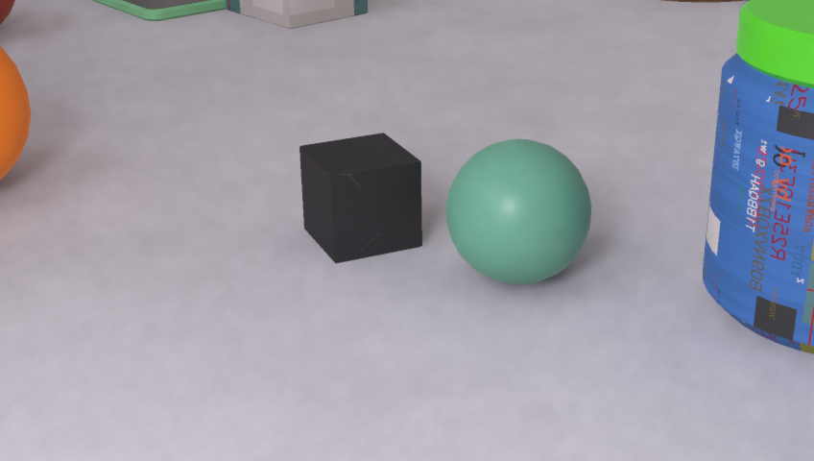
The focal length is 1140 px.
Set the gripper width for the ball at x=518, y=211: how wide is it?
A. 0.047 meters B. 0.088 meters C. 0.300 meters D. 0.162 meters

A

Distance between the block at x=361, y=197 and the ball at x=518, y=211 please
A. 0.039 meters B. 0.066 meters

B

